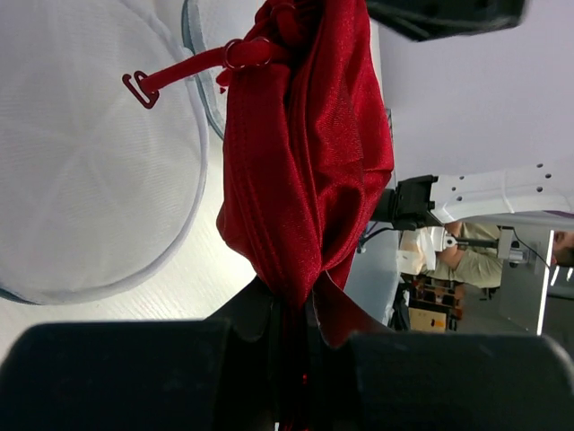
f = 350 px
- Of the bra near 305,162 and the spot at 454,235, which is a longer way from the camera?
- The spot at 454,235.
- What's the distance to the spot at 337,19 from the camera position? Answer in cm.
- 11.1 cm.
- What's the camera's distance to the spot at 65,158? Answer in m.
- 0.182 m.
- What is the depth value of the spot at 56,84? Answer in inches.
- 6.9 in.
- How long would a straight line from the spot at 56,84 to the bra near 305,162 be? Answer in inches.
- 5.9 in.
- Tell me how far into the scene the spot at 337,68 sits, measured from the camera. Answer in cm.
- 11.1 cm.
